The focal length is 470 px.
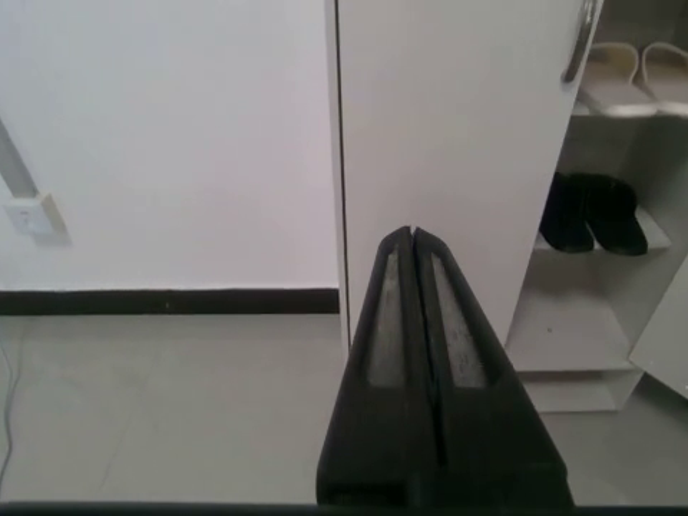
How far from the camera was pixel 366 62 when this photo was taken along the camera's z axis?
0.433 m

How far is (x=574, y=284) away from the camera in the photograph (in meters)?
0.888

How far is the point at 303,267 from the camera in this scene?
95.9 centimetres

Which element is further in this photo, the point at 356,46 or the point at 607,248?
the point at 607,248

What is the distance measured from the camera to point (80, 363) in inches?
37.81

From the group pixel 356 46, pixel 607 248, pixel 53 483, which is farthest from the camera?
pixel 53 483

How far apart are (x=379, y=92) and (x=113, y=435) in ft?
2.474

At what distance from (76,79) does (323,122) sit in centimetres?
37.6

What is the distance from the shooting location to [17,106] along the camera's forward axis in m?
0.766

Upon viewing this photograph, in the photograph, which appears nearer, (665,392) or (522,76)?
(522,76)

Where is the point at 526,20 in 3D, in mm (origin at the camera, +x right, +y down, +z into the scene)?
(165, -214, 415)

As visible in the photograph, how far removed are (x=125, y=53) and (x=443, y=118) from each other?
0.509 m

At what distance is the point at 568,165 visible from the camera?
801mm

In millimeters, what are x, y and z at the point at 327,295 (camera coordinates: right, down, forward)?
(-33, 80, 993)

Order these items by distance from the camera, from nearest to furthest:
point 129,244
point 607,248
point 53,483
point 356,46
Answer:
point 356,46
point 607,248
point 53,483
point 129,244

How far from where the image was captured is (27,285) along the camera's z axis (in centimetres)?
100.6

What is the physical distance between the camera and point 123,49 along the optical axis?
708 millimetres

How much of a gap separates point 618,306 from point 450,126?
0.550 metres

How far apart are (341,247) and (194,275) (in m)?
0.511

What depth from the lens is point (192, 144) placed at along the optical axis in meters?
0.795

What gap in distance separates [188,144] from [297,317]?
0.414m

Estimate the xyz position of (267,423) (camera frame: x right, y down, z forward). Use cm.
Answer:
(-13.6, 29.7, 84.7)
